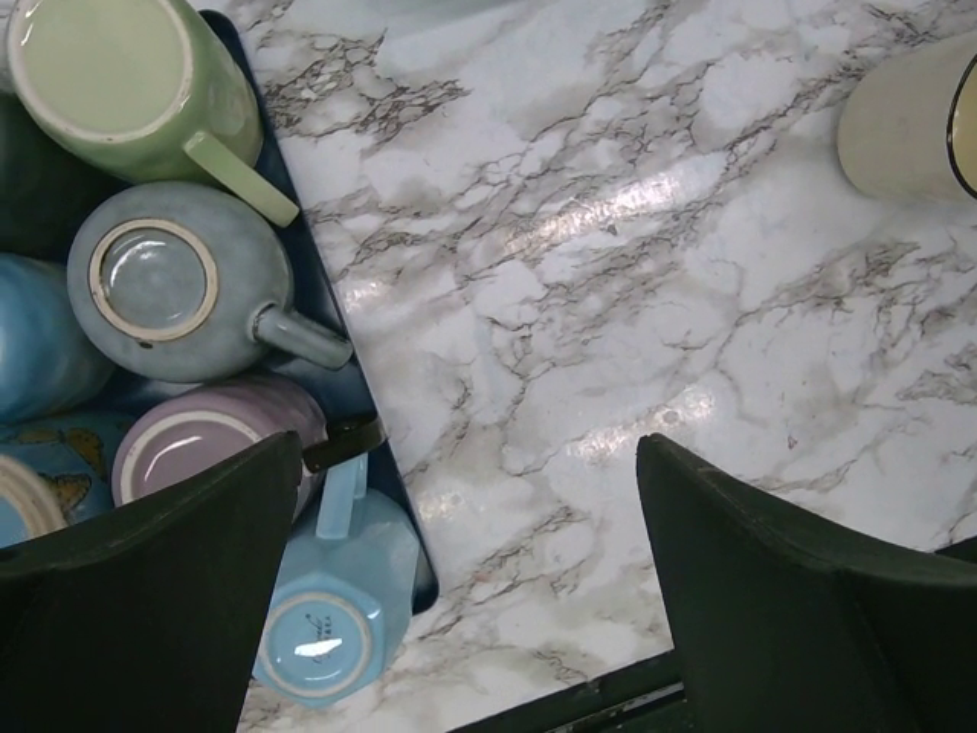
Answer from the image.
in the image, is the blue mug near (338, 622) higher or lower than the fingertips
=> lower
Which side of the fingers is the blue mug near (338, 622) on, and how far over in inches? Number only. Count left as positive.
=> 2.4
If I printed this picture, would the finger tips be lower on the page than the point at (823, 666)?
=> no
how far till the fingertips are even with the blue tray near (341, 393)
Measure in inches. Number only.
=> 5.4
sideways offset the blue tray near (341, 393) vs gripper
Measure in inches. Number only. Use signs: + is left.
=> 3.3
